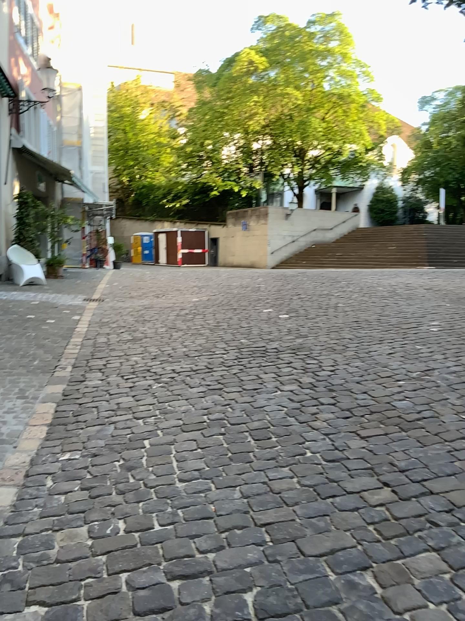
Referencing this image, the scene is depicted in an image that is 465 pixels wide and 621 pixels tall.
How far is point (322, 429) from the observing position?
11.1 feet

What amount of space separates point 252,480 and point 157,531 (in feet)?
2.08

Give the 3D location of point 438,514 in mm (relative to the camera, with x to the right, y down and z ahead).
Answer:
(956, 972, 2377)

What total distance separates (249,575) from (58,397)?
8.49ft

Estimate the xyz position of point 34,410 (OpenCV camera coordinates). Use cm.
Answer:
(-147, 79, 383)

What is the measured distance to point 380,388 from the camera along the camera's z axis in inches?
165

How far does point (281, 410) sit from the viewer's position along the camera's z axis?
3758 mm

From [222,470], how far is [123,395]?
1544mm

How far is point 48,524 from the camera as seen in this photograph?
2354mm

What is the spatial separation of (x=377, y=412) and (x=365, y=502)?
126cm

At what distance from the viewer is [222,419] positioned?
11.8 ft

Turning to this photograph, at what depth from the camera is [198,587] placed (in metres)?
1.92

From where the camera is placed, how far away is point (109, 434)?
11.0 feet

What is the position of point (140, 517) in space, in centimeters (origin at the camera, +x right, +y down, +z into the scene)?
(-42, 99, 239)

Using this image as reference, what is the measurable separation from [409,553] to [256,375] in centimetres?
254

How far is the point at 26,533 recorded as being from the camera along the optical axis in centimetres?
228

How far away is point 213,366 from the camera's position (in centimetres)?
489
